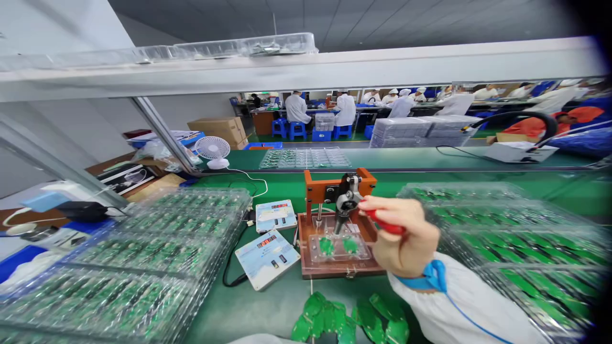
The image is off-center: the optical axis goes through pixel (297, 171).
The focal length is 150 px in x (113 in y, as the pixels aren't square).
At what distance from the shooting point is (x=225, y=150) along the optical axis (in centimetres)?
79.4

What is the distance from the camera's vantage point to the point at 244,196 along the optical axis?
1.655ft

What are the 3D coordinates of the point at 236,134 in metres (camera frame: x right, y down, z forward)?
(-0.847, -0.689, 2.095)

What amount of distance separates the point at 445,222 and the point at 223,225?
58.9 cm

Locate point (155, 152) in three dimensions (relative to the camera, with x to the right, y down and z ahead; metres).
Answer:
(-0.742, -0.132, 0.783)

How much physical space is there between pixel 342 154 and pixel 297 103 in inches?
104.78

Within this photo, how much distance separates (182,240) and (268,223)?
216 millimetres

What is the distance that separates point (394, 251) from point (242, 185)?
0.857m

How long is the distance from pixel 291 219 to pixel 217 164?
2.134 feet

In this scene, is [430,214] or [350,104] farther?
[350,104]

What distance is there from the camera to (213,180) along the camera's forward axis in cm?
85.4

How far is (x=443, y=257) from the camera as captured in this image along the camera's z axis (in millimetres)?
199

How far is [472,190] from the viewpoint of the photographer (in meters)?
0.500

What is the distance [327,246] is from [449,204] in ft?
1.321

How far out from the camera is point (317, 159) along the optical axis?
2.938 feet

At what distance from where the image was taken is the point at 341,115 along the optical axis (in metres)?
3.188

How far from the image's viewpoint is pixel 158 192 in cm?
54.4

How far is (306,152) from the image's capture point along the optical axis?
1.017 metres

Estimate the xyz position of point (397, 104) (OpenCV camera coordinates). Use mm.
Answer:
(2200, -1972, 3306)
